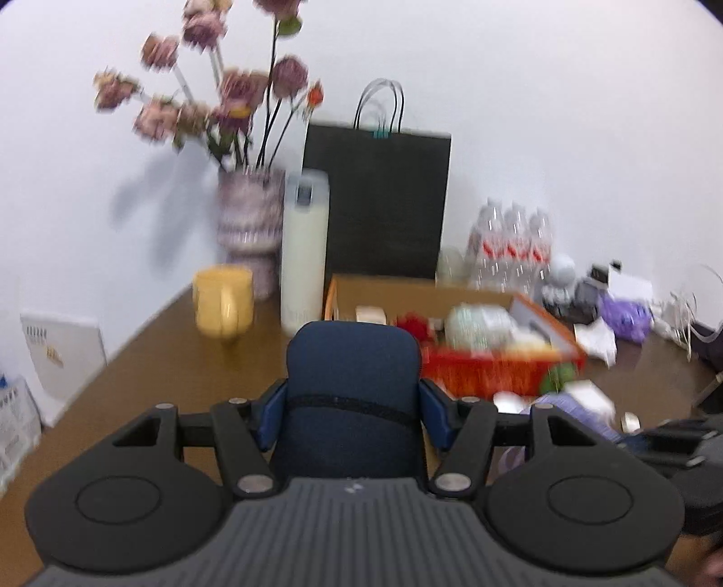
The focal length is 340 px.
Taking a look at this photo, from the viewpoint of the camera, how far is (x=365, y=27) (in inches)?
20.29

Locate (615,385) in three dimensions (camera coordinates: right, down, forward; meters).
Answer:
(0.406, 0.122, 0.408)

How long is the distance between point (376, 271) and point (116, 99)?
1.820 ft

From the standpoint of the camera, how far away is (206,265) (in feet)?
2.288

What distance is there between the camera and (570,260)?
668 mm

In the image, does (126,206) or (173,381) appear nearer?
(173,381)

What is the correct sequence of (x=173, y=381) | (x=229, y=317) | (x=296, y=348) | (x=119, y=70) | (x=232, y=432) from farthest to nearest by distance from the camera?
(x=119, y=70) > (x=229, y=317) > (x=173, y=381) > (x=296, y=348) > (x=232, y=432)

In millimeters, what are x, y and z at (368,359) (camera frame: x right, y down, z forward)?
(5, 20, 130)

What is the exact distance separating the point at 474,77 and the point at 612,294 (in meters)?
0.561

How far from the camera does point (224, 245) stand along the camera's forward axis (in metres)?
0.568

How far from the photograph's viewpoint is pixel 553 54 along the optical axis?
524 mm

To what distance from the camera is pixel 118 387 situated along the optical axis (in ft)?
1.075

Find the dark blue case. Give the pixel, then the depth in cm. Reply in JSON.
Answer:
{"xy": [353, 398], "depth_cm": 12.1}

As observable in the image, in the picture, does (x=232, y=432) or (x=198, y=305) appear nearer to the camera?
(x=232, y=432)

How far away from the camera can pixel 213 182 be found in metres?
0.632

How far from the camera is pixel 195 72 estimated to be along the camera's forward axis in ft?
1.738

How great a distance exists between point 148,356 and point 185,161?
43.9 cm

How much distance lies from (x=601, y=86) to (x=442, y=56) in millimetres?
441
